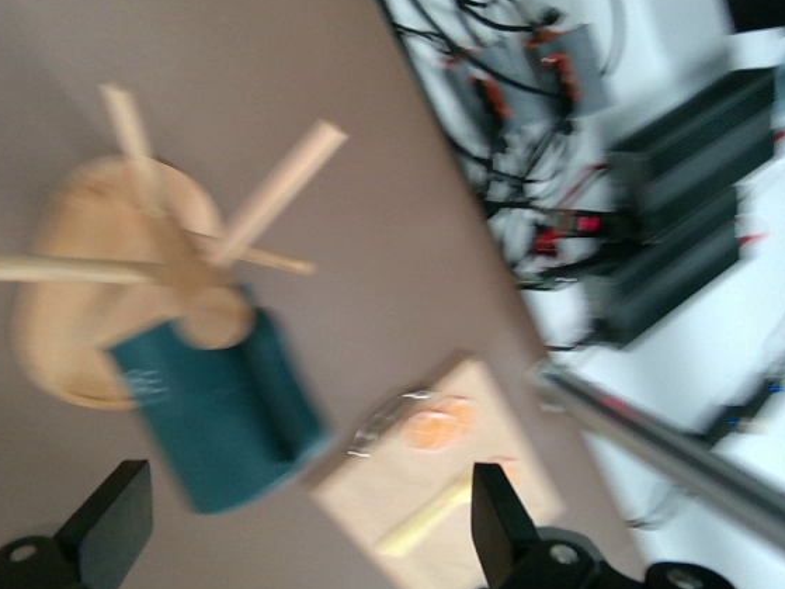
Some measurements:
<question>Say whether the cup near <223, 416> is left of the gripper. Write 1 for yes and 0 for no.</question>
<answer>1</answer>
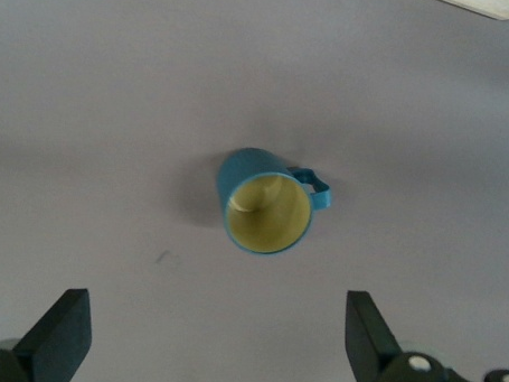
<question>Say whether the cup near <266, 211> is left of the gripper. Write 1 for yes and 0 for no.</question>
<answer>0</answer>
